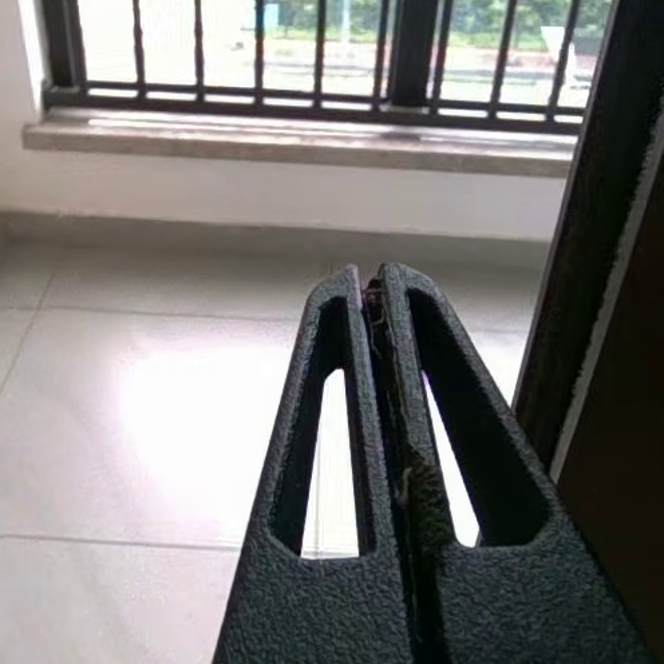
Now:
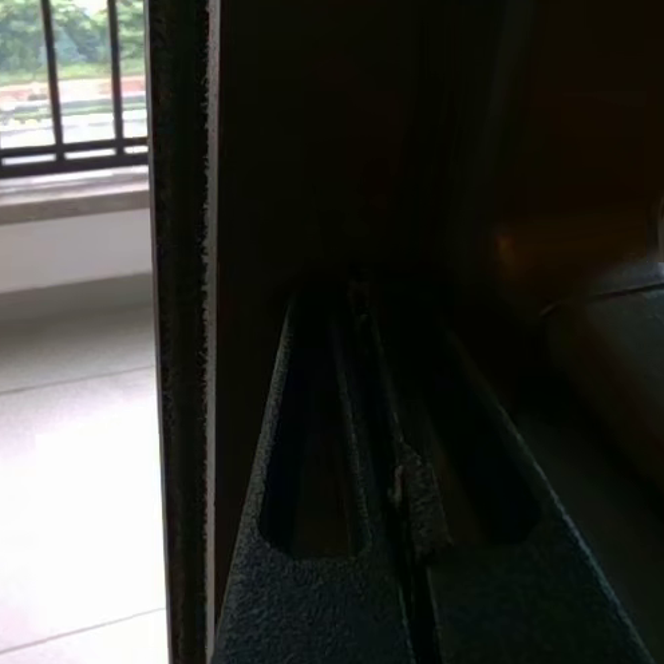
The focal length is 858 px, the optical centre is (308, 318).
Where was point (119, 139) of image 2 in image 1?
[552, 107]
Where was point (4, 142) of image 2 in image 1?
[443, 94]
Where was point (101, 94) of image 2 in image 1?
[545, 62]
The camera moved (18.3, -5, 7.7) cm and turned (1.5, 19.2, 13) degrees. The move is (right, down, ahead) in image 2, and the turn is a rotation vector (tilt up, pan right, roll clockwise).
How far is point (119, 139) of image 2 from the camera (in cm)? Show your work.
Same point in image 1: (552, 107)
Lens distortion: small
With the camera's turn undone = (552, 107) rotated by (-1.5, -19.2, -13) degrees = (211, 121)
Shift in x = 211 - 119 = 92 px
Pixels from centre = 211 - 308 = -97 px
Depth = (focal length · move right - pixels from centre · move ahead) / shift = (858 · 18.3 - (-97) · 7.7) / 92 = (15701.4 - (-746.9)) / 92 = 16448.3 / 92 = 178.8 cm
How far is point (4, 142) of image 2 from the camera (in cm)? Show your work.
Same point in image 1: (443, 94)
Lens distortion: small
With the camera's turn undone = (443, 94) rotated by (-1.5, -19.2, -13) degrees = (103, 123)
Shift in x = 103 - 4 = 99 px
Pixels from centre = 103 - 308 = -205 px
Depth = (focal length · move right - pixels from centre · move ahead) / shift = (858 · 18.3 - (-205) · 7.7) / 99 = (15701.4 - (-1578.5)) / 99 = 17279.9 / 99 = 174.5 cm
